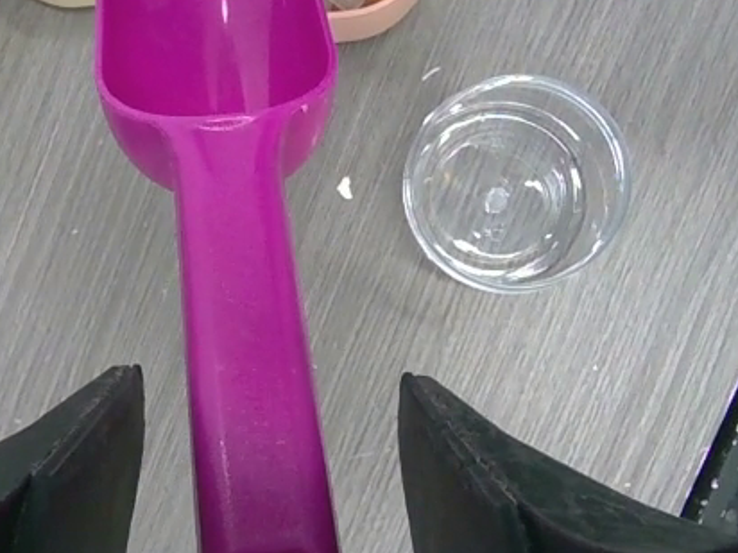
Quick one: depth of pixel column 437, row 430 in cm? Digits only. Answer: 11.2
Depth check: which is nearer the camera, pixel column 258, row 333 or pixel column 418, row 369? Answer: pixel column 258, row 333
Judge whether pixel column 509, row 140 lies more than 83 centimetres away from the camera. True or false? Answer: false
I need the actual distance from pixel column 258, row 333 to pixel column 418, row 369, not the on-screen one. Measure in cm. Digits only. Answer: 22.3
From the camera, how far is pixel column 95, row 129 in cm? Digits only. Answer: 36.3
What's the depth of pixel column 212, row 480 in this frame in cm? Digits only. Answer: 12.8
